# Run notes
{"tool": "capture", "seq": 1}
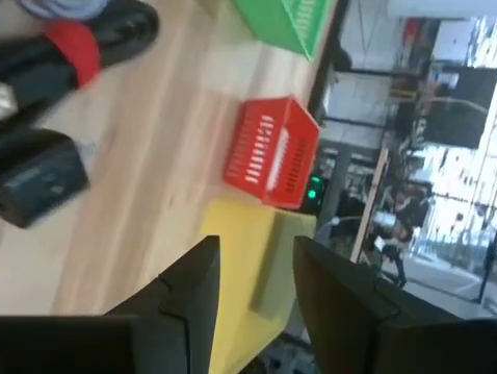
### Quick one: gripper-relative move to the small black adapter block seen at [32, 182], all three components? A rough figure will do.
Left: 9 centimetres, then up: 1 centimetre, then forward: 4 centimetres

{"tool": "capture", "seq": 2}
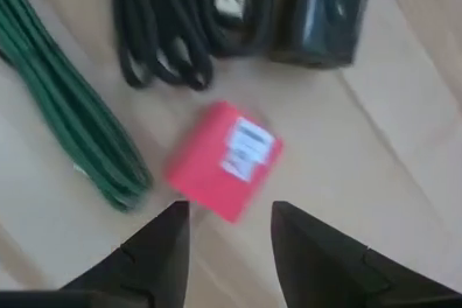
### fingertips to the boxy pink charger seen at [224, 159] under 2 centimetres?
No

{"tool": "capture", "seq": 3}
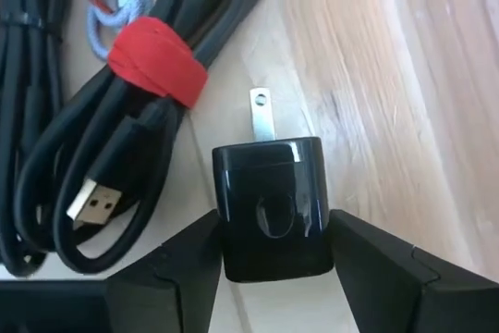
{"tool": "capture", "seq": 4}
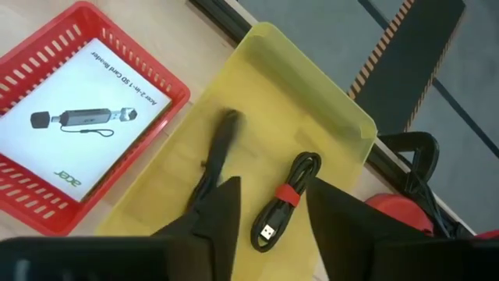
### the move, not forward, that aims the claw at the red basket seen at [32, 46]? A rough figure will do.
Left: 18 centimetres, then up: 6 centimetres

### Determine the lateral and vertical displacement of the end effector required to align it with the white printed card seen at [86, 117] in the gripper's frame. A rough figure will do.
Left: 15 centimetres, then up: 0 centimetres

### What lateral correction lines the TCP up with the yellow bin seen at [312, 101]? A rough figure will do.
Right: 7 centimetres

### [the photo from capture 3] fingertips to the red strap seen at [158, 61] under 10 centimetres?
Yes

